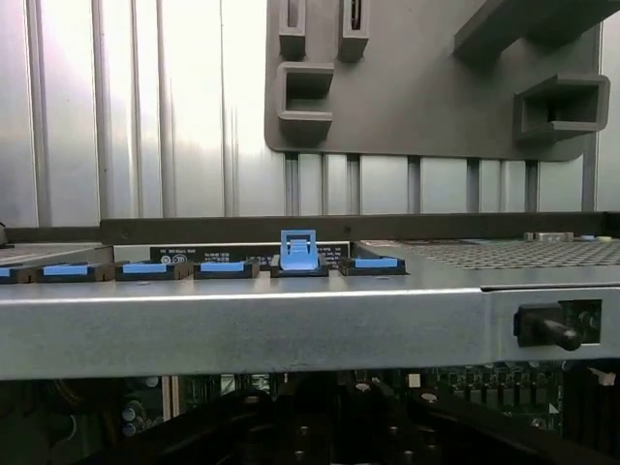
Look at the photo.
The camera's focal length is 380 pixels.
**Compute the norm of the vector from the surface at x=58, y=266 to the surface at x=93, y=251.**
124 mm.

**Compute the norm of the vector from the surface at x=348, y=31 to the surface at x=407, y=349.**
197 mm.

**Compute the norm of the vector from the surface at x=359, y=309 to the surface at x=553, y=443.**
47 mm.

